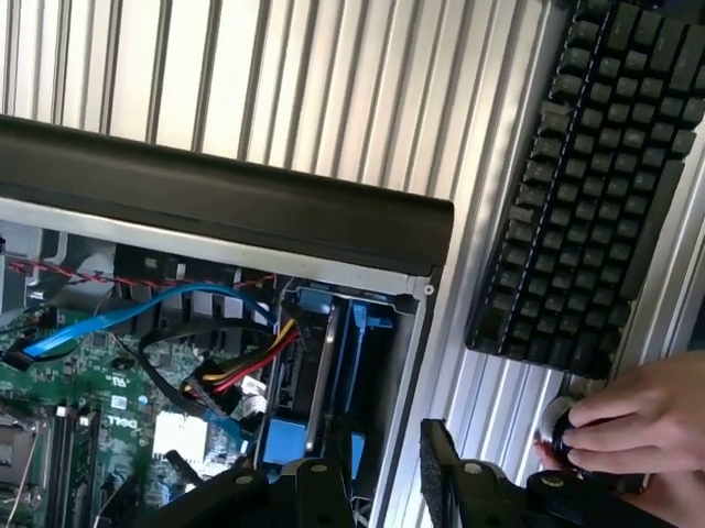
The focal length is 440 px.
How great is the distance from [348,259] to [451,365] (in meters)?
0.23

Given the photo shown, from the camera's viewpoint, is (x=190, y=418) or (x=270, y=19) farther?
(x=190, y=418)

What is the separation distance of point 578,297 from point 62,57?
46.9 cm

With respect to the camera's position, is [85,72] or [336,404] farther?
[85,72]

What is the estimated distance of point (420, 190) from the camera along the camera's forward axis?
0.37m

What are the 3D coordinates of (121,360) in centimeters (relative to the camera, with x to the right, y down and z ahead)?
(-19.9, 7.9, 37.1)

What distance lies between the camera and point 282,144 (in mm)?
365

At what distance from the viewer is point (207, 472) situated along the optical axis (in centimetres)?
39.1

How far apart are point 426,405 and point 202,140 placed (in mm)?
309

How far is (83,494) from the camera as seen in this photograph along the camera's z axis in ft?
1.25

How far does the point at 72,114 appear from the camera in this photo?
36.4 cm

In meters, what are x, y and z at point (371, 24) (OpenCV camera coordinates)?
(0.016, -0.199, 0.350)

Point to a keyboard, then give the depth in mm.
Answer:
(573, 187), 332 mm

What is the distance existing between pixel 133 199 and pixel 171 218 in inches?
0.76

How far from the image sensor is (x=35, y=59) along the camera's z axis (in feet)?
1.17

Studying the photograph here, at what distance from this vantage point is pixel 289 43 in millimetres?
353

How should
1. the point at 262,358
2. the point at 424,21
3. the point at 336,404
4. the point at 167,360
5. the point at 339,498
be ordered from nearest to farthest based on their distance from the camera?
the point at 339,498, the point at 262,358, the point at 336,404, the point at 424,21, the point at 167,360

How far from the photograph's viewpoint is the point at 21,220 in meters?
0.21
